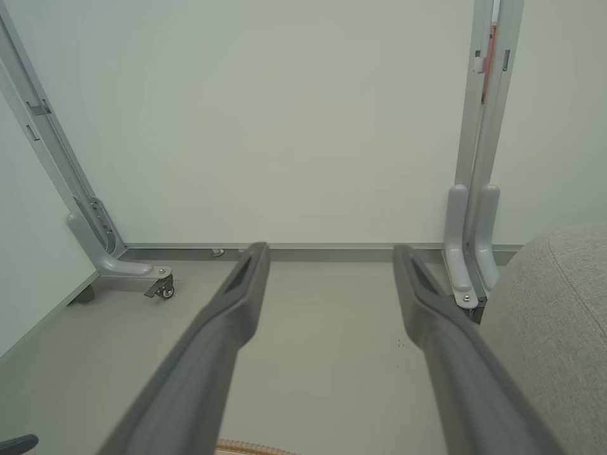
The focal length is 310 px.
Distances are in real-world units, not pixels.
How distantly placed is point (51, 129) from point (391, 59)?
0.811 m

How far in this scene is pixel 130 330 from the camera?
2.519 ft

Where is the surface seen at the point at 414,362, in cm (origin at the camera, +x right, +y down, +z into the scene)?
(21.4, 26.0, 58.3)

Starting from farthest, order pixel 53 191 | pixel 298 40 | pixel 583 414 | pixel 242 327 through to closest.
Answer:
pixel 53 191, pixel 298 40, pixel 583 414, pixel 242 327

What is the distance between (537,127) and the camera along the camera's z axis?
0.575m

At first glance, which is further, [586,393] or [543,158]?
[543,158]

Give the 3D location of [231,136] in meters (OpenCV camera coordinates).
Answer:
(-0.164, -0.211, 0.719)

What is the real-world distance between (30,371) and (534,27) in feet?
4.086

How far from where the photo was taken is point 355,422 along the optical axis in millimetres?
511

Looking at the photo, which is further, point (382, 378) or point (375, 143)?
point (375, 143)

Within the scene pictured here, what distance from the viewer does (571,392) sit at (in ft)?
0.757

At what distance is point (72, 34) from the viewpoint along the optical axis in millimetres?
661

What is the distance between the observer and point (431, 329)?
77mm

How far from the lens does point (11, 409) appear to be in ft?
2.065

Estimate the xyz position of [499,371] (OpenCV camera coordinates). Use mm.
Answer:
(41, 30, 62)

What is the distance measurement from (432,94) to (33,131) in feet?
2.821

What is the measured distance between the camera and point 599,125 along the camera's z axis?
54.7cm

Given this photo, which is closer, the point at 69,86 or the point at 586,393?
the point at 586,393

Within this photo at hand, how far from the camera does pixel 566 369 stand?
24.3cm

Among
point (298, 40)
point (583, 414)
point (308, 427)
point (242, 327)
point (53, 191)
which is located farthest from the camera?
point (53, 191)

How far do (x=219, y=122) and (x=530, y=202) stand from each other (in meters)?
0.722

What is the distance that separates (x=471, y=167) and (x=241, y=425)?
678 mm

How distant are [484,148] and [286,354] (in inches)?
23.36
